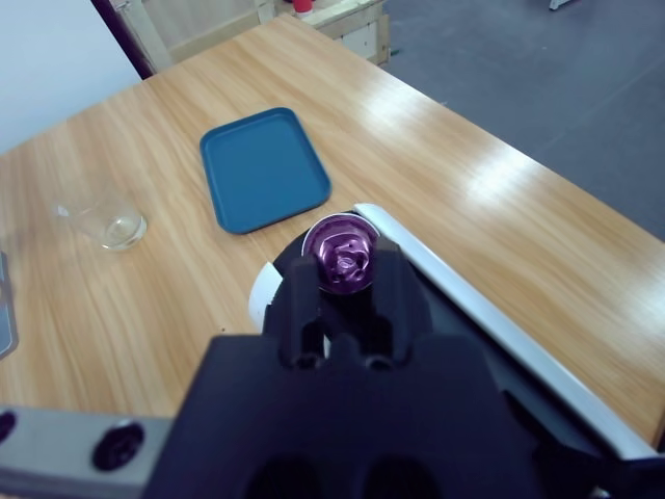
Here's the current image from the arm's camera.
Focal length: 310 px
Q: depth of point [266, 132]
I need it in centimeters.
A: 53.4
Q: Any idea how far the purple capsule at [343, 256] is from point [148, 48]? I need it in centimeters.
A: 103.6
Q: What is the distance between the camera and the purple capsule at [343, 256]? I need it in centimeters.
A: 12.0
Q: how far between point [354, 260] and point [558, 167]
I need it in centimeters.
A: 169.3
